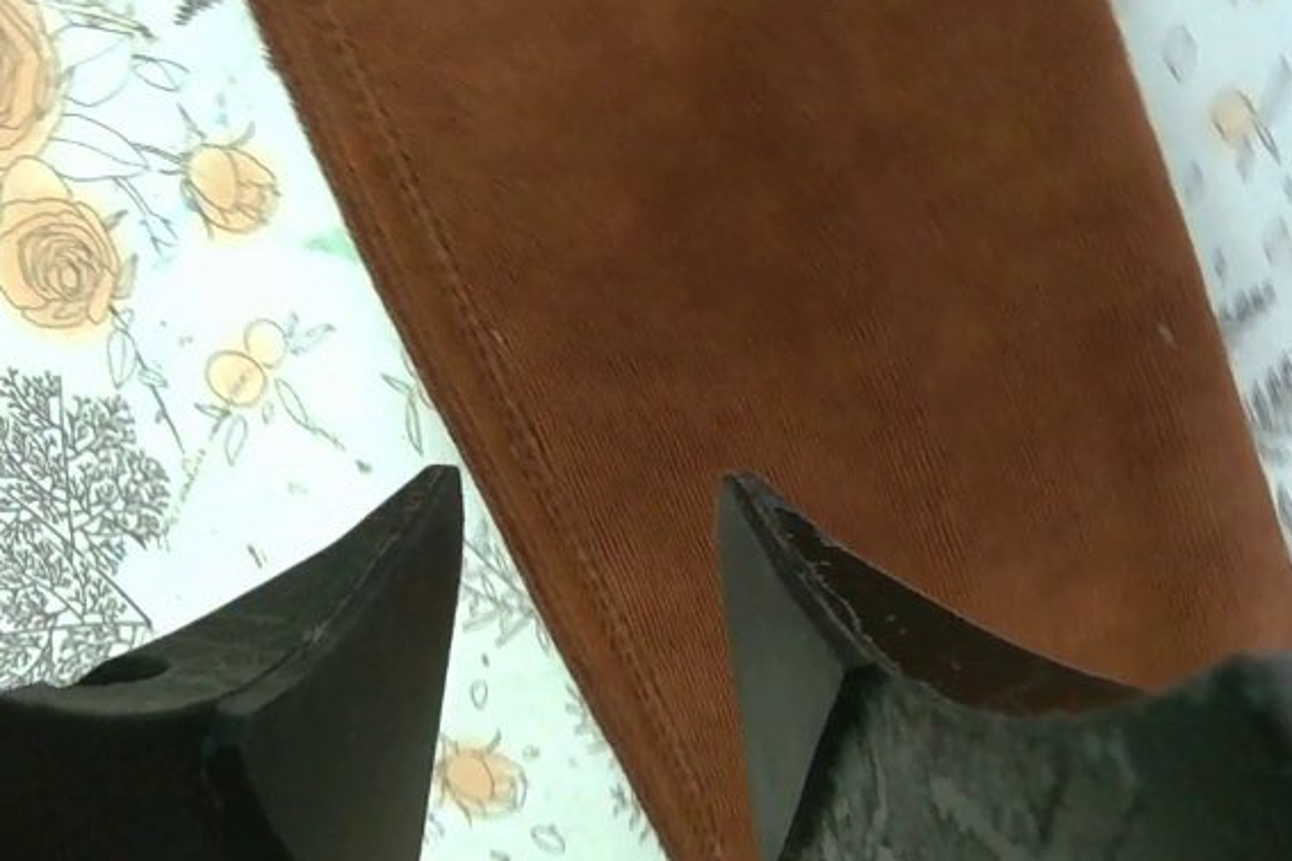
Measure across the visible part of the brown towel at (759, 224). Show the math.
True size ≈ 14.8 cm
Opposite edges: (425, 373), (1125, 62)
Size in the image = √((1125 - 425)² + (373 - 62)²) = 766 px
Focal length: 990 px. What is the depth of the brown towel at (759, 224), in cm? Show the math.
Depth = focal length × true size / size in the image = 990 × 14.8 / 766 = 19.1 cm
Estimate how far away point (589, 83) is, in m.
0.188
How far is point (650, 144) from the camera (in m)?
0.190
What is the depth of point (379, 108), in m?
0.189
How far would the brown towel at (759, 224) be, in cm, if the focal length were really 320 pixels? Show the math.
Depth = focal length × true size / size in the image = 320 × 14.8 / 766 = 6.2 cm
